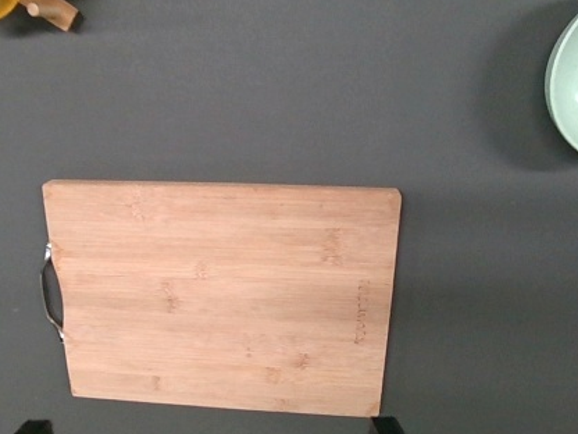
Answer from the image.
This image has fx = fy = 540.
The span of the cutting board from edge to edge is 324 mm.
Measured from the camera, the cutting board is 522 mm away.
